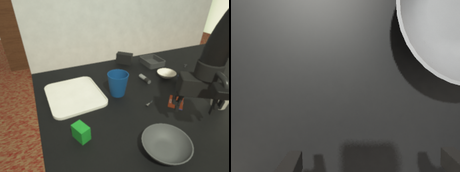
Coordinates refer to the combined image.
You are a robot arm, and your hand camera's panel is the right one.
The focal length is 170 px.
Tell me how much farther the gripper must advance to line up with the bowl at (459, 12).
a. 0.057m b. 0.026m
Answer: a
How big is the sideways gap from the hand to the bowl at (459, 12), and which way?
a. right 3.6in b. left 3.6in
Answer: a
